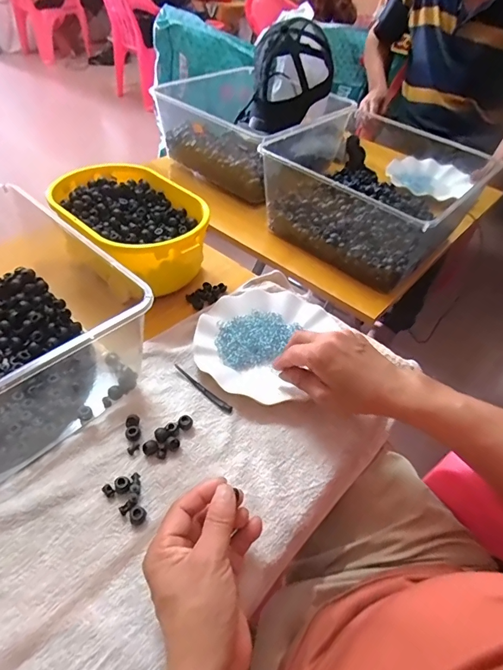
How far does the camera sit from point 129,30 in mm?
2282

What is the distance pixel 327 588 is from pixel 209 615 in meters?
0.178

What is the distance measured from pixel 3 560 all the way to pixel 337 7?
7.125ft

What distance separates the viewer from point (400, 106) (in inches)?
53.47

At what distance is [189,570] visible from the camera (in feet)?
0.947

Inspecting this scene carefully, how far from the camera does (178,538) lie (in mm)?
324

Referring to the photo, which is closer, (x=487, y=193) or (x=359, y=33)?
(x=487, y=193)

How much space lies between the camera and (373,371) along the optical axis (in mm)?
407

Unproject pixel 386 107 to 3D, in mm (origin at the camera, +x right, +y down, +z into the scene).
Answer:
(431, -726, 1340)

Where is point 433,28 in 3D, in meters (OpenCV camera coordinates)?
(0.527, -0.889, 1.216)

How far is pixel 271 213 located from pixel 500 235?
58.80 inches

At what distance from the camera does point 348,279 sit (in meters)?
0.693

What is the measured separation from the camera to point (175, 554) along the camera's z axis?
1.024ft

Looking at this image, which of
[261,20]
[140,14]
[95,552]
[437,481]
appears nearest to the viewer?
[95,552]

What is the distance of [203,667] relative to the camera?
0.260 m

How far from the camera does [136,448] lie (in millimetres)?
435

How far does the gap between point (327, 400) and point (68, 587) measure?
27.8 centimetres

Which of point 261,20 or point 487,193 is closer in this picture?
point 487,193

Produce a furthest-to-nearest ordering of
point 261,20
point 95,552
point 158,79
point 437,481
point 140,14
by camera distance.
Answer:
point 140,14 > point 261,20 > point 158,79 > point 437,481 > point 95,552

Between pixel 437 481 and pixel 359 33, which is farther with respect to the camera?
pixel 359 33

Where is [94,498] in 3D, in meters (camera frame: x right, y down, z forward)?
(-0.148, 0.154, 0.395)

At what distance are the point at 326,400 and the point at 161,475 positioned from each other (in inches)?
7.12
